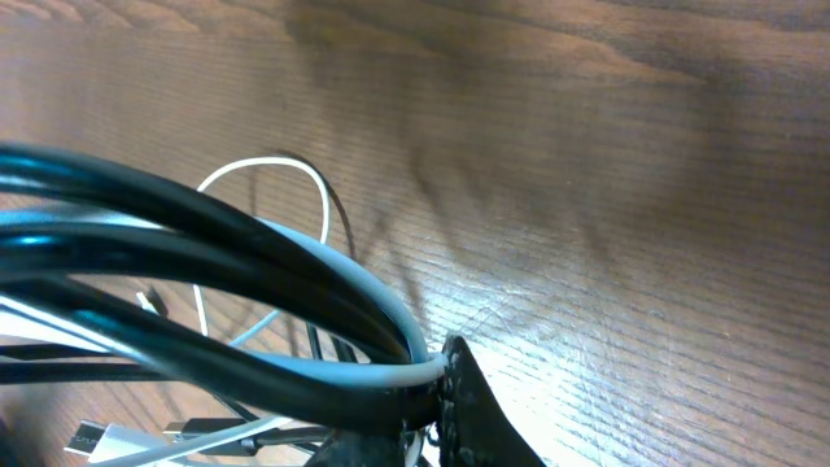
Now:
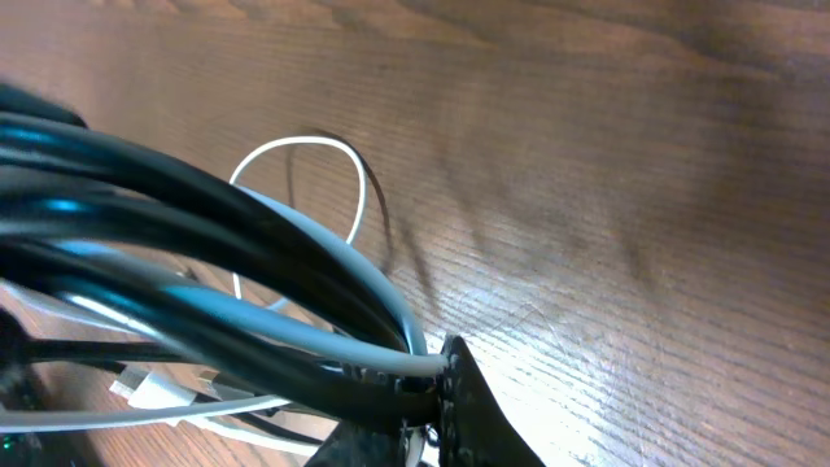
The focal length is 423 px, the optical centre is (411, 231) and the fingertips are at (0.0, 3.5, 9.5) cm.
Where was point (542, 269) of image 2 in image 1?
[498, 272]
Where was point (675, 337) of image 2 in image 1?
[624, 332]
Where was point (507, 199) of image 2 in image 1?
[463, 205]
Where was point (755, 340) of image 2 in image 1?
[696, 330]
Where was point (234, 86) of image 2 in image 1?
[189, 101]
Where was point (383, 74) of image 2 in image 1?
[337, 85]
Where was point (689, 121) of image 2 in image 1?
[629, 124]
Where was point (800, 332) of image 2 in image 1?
[735, 321]
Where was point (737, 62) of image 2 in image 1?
[666, 68]
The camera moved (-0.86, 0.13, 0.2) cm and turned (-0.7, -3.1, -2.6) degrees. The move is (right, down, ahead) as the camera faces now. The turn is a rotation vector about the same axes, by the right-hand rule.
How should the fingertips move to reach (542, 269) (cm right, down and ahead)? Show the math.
In image 1: (498, 272)
Lens distortion: small
Without the rotation = (498, 272) rotated by (0.7, 3.1, 2.6) degrees = (520, 272)
Parallax in x = 520 - 542 = -22 px
Pixels from centre = 520 - 411 = 109 px
Depth = (focal length * move right - pixels from centre * move ahead) / parallax = (423 * (-0.86) - 109 * 0.2) / (-22) = (-363.78 - 21.8) / (-22) = -385.58 / (-22) = 17.5 cm
Right of the camera = (x - centre x) * depth / focal length = (542 - 411) * 17.5 / 423 = 5.4 cm
Down from the camera = (y - centre y) * depth / focal length = (269 - 231) * 17.5 / 423 = 1.6 cm
From the fingertips = (right, down, depth) - fingertips = (5.4, 1.6, 17.5) - (0.0, 3.5, 9.5) = (5.4, -1.9, 8.0) cm
Between the fingers? no
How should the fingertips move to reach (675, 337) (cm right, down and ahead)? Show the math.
In image 1: (624, 332)
Lens distortion: small
Without the rotation = (624, 332) rotated by (0.7, 3.1, 2.6) degrees = (648, 340)
Parallax in x = 648 - 675 = -27 px
Pixels from centre = 648 - 411 = 237 px
Depth = (focal length * move right - pixels from centre * move ahead) / parallax = (423 * (-0.86) - 237 * 0.2) / (-27) = (-363.78 - 47.4) / (-27) = -411.18 / (-27) = 15.2 cm
Right of the camera = (x - centre x) * depth / focal length = (675 - 411) * 15.2 / 423 = 9.5 cm
Down from the camera = (y - centre y) * depth / focal length = (337 - 231) * 15.2 / 423 = 3.8 cm
From the fingertips = (right, down, depth) - fingertips = (9.5, 3.8, 15.2) - (0.0, 3.5, 9.5) = (9.5, 0.3, 5.7) cm
Between the fingers? no
